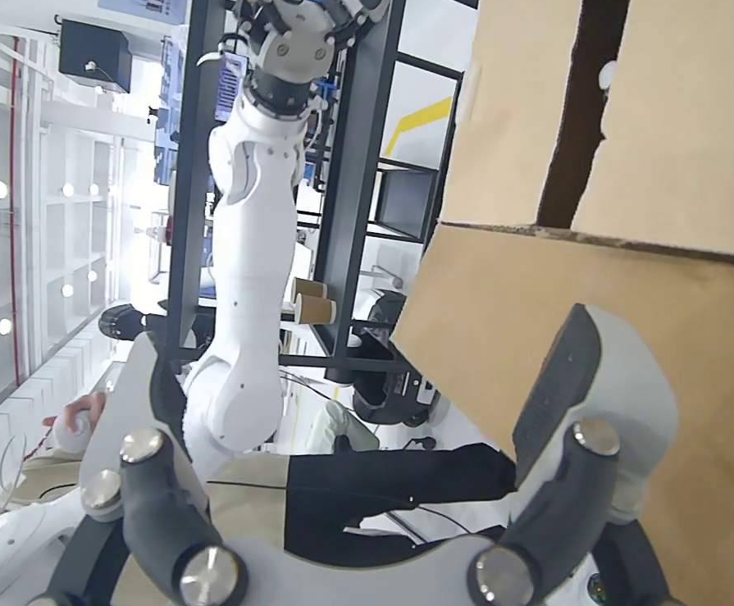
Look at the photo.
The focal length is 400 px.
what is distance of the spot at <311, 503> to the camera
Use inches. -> Maybe 35.0 inches.
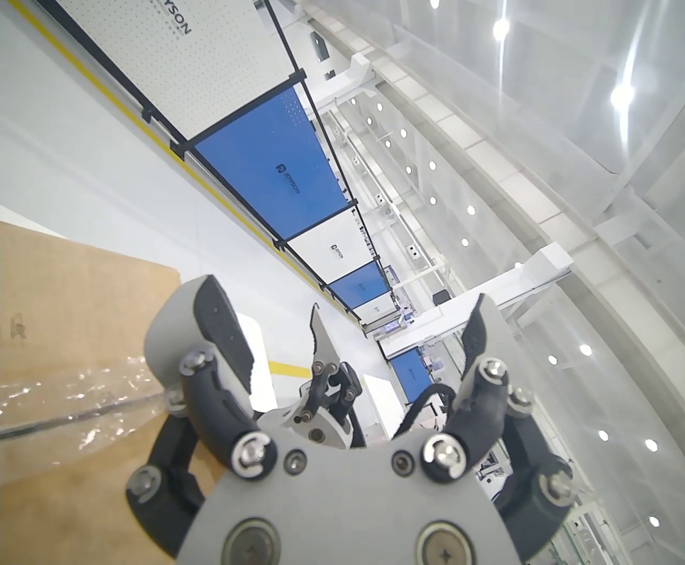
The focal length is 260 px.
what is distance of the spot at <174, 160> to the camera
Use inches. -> Maybe 75.9 inches.
